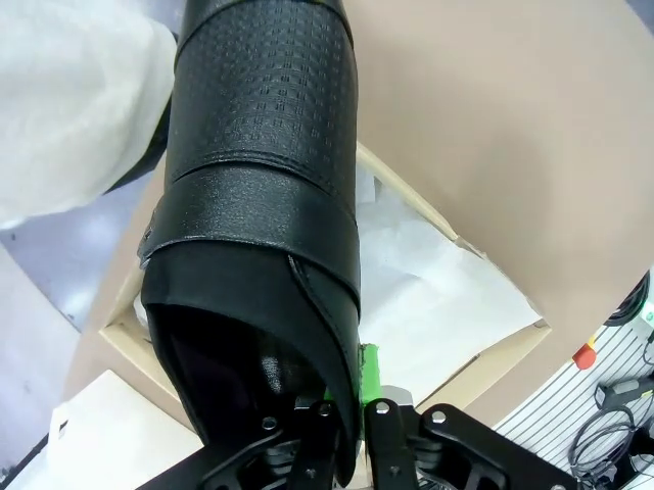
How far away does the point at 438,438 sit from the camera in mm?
87

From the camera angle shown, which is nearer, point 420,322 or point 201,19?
point 201,19

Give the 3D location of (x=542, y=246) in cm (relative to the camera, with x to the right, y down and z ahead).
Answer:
(24.6, -1.1, 35.7)

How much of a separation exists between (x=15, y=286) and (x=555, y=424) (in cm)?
265.1

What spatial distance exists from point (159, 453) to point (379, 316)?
0.376 metres

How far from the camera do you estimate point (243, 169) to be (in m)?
0.097

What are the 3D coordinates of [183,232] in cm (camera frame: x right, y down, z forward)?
(-3.3, -0.6, 9.0)

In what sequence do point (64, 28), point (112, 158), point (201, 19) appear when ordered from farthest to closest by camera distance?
point (112, 158) > point (64, 28) > point (201, 19)

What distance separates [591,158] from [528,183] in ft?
0.273

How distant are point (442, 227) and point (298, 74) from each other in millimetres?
194

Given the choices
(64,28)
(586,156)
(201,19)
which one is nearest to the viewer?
(201,19)

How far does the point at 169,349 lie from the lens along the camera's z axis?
10.2cm

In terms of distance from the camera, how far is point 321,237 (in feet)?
0.317

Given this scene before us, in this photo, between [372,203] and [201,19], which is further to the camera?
[372,203]

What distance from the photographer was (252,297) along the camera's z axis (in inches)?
3.36

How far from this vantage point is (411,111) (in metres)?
0.349

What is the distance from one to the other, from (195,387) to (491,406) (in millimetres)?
448

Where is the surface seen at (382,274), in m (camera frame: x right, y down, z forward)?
(0.053, 0.014, 0.297)

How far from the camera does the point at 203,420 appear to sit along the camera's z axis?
4.24 inches

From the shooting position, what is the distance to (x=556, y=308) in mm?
372

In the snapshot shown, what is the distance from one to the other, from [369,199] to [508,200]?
0.172 meters

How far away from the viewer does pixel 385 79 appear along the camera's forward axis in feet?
1.130
